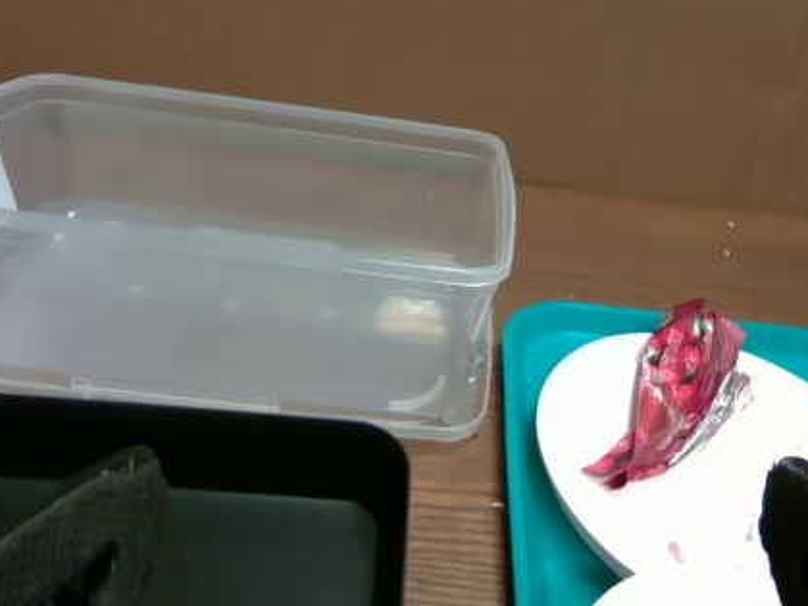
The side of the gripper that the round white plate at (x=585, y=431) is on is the right.
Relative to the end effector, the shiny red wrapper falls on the right.
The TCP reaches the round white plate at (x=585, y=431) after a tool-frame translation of 62 millimeters to the right, 150 millimeters down and 182 millimeters forward.
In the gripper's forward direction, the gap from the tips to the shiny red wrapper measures 195 millimeters.
